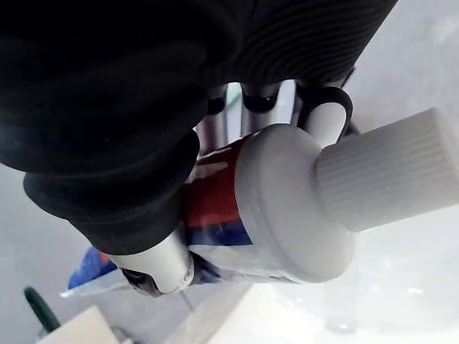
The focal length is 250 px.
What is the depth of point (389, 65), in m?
0.366
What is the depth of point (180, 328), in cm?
37.3
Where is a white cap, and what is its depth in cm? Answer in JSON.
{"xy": [399, 171], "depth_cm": 5.6}
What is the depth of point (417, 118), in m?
0.057
